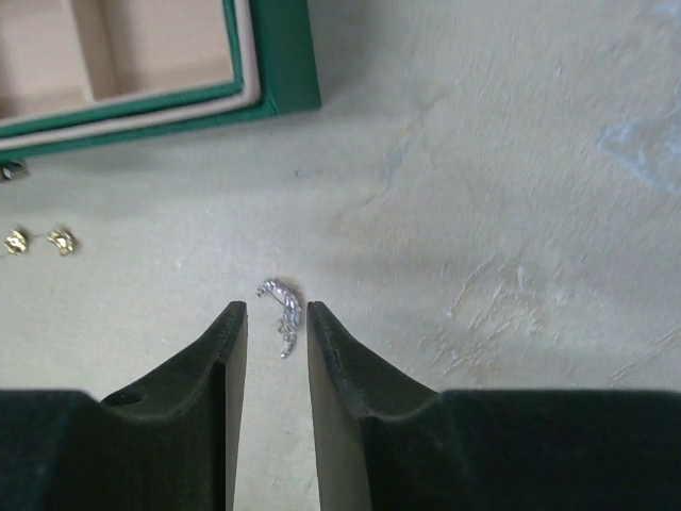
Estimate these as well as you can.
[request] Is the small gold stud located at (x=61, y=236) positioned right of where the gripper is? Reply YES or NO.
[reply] NO
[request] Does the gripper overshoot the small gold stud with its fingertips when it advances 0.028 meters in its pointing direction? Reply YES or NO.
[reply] NO
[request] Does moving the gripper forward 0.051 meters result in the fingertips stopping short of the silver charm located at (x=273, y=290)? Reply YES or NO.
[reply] NO
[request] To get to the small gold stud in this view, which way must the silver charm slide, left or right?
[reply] Left
